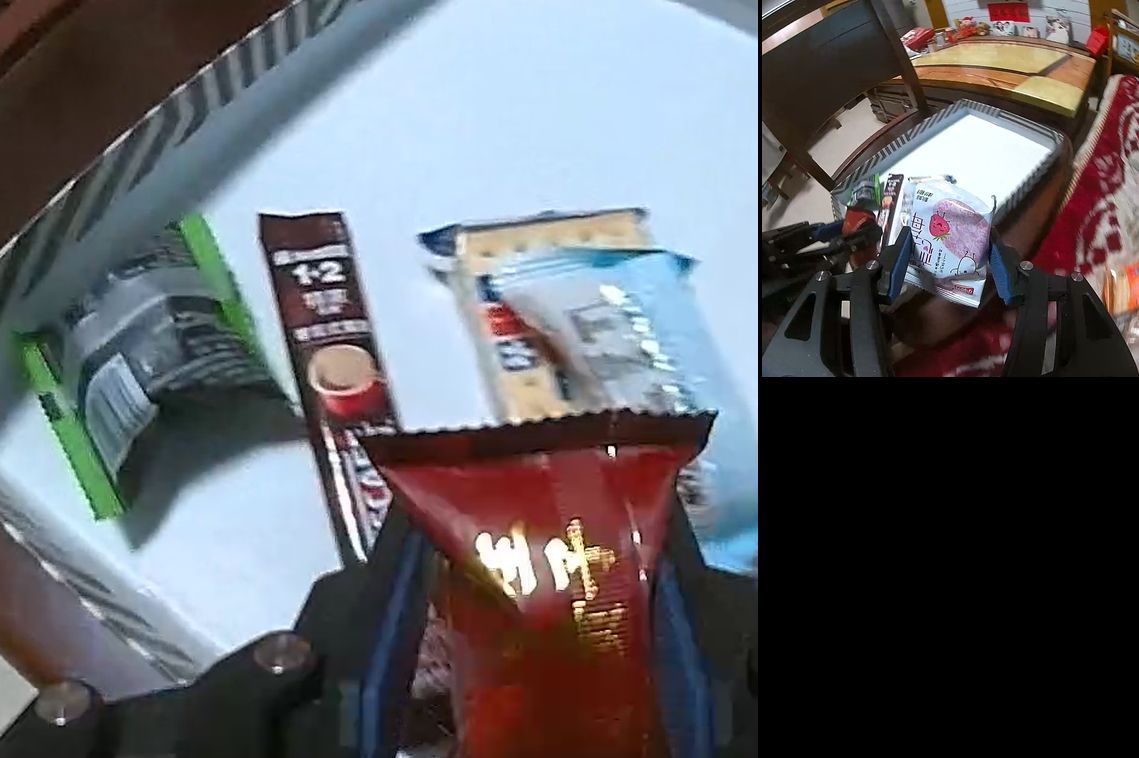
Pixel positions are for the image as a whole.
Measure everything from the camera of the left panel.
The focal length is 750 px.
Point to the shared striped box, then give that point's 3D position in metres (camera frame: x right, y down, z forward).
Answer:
(156, 143), at (-0.067, -0.066, 0.203)

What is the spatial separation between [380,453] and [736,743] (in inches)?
2.57

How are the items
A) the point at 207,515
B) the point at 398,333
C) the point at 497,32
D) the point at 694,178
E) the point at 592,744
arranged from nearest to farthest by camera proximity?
the point at 592,744 < the point at 207,515 < the point at 398,333 < the point at 694,178 < the point at 497,32

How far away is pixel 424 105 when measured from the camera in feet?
0.80

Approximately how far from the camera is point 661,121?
24.4 centimetres

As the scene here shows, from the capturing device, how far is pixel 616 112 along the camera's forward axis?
24.5cm

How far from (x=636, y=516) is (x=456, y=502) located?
0.03 metres

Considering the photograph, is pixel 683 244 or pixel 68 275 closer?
pixel 68 275

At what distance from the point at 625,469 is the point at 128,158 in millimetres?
160

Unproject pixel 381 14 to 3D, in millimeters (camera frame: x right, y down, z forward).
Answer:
(-3, -132, 249)

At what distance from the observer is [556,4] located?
0.901 ft

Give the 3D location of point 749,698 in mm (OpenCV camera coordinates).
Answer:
(39, 37, 69)

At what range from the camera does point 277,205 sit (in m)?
0.22

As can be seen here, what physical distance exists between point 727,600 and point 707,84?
0.24 m

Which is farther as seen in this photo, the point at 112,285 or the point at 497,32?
the point at 497,32

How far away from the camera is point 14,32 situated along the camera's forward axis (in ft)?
0.90

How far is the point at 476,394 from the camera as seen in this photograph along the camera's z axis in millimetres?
193

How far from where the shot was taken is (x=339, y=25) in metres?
0.24
